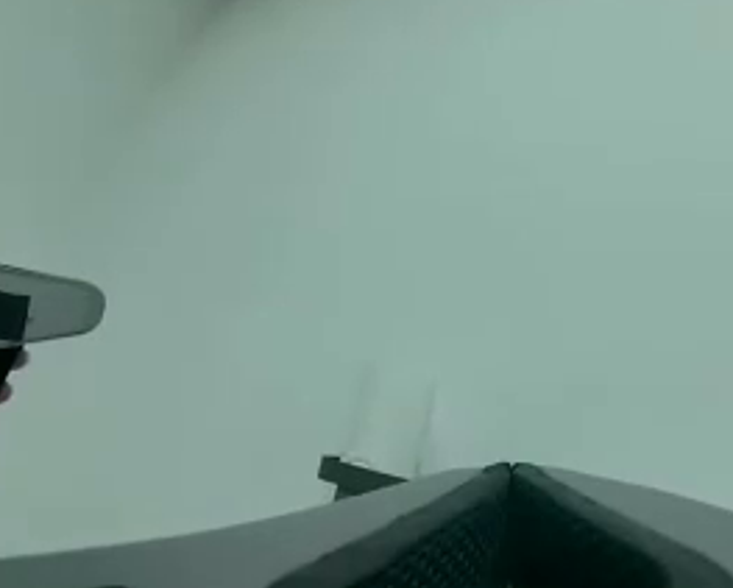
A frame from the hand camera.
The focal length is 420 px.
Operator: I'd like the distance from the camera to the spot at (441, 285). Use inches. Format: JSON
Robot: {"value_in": 19.1}
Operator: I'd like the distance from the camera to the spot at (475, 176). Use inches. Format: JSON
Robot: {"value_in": 20.8}
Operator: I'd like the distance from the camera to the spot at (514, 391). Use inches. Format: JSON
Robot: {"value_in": 15.5}
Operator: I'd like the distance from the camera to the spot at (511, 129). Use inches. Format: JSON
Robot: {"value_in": 21.2}
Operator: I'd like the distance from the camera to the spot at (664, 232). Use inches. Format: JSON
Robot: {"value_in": 14.8}
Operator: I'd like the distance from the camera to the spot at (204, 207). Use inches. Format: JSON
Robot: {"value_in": 30.5}
